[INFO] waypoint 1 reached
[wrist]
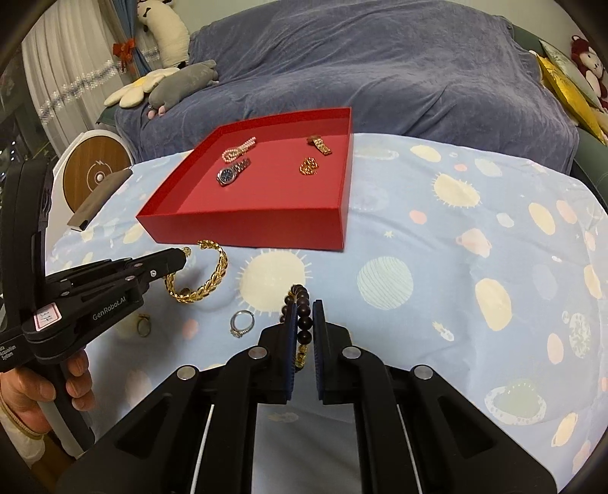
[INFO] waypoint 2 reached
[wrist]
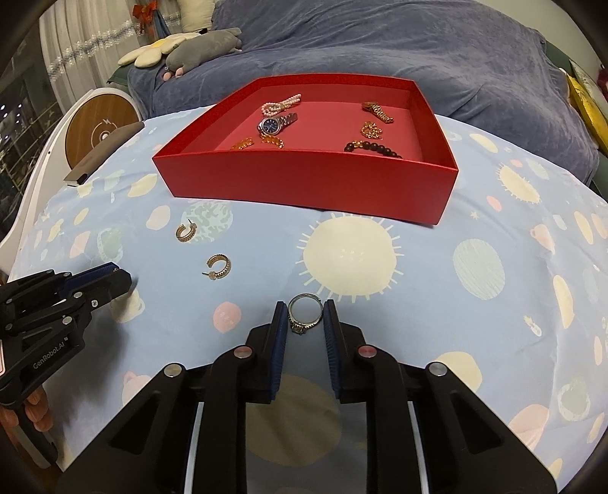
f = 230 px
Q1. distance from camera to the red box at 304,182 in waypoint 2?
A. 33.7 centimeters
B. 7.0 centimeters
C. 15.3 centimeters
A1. C. 15.3 centimeters

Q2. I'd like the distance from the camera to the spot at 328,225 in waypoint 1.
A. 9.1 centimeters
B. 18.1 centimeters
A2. B. 18.1 centimeters

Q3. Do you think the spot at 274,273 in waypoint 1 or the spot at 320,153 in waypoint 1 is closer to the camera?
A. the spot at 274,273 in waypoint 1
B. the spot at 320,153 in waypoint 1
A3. A. the spot at 274,273 in waypoint 1

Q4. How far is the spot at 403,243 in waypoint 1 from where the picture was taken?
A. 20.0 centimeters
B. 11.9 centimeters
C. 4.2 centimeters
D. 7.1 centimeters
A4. A. 20.0 centimeters

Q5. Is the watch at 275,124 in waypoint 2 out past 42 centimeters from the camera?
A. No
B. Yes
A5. A. No

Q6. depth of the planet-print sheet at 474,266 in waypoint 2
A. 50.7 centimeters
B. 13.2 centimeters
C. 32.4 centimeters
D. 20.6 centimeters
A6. B. 13.2 centimeters

